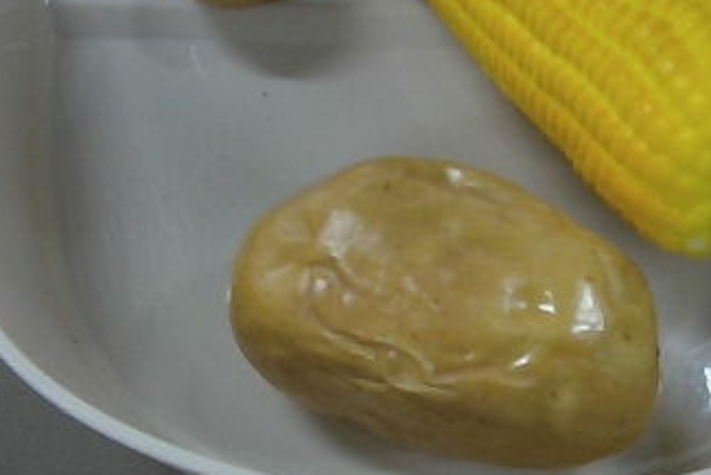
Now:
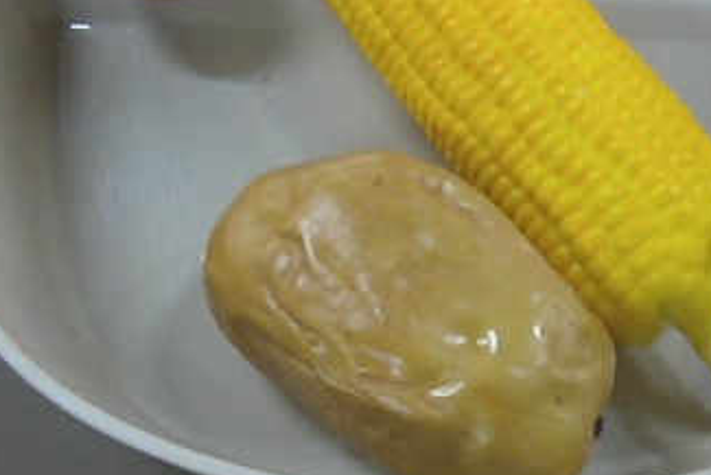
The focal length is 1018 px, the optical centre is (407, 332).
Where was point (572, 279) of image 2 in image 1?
moved
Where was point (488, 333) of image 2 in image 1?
moved
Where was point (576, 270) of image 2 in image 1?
moved
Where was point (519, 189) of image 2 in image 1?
moved
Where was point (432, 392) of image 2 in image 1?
moved
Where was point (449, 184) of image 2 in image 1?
moved
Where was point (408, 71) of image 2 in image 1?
moved
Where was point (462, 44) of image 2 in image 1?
moved
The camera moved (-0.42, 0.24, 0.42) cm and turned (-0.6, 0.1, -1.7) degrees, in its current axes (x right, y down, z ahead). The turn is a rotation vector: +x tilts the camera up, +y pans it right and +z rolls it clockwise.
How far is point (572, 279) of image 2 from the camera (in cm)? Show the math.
Match in image 1: it moved, so can't triangulate
Depth by eye: about 20.7 cm
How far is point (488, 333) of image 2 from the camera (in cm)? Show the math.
Match in image 1: it moved, so can't triangulate
Depth by eye: about 19.2 cm
